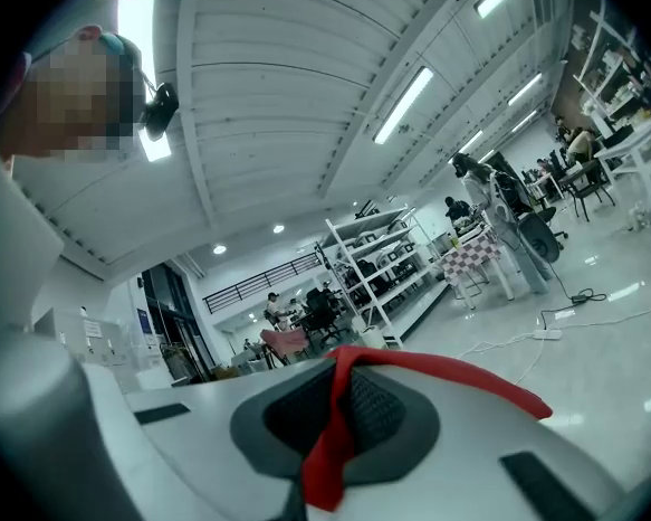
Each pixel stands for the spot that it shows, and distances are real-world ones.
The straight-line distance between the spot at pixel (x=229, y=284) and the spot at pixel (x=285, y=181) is 4.93 m.
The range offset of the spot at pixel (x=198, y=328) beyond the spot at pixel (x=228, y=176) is 3.08 m.
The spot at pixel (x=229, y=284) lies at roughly 5.83 m from the camera.
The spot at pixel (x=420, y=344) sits 1.62 m from the camera.
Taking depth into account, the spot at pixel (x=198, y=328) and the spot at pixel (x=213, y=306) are 0.96 m apart.
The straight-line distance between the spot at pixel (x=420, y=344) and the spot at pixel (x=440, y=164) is 4.71 m.
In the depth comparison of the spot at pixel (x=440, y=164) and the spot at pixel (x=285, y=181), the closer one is the spot at pixel (x=285, y=181).
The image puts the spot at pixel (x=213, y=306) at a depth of 5.60 m.
